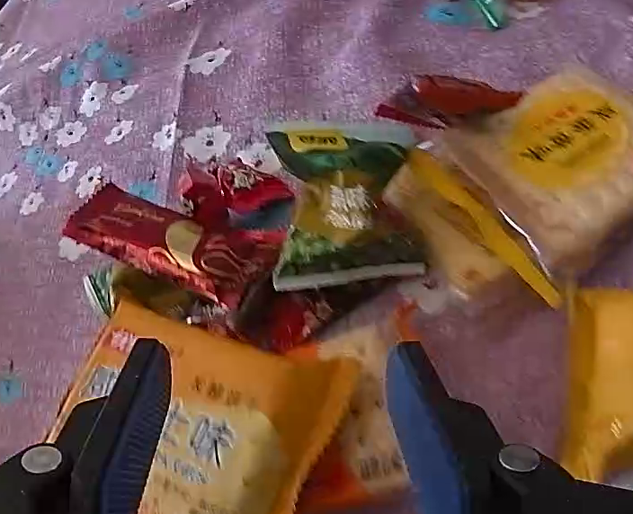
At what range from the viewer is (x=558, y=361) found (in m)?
0.167

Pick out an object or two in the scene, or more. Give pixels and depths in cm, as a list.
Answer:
- yellow pack [232,456]: 14.7 cm

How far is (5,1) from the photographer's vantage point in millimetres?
1328

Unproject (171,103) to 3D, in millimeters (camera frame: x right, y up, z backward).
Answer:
(-83, 87, -301)

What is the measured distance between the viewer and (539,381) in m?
0.166

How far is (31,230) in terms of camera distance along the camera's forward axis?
0.295 meters

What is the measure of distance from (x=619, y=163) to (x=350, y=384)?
11.5 centimetres

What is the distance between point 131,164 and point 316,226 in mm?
150

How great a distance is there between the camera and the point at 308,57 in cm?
28.1

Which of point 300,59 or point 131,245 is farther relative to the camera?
point 300,59

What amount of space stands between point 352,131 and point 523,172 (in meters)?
0.061

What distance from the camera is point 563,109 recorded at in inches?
7.37

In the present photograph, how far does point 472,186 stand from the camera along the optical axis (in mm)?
182

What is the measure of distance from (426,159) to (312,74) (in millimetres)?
109

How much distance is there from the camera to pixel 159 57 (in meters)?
0.331

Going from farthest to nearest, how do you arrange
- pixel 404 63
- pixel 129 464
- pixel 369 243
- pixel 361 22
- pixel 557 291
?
1. pixel 361 22
2. pixel 404 63
3. pixel 369 243
4. pixel 557 291
5. pixel 129 464

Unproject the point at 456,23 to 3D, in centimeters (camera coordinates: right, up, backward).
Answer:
(7.3, 11.7, -25.7)

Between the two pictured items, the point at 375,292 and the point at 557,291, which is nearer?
the point at 557,291
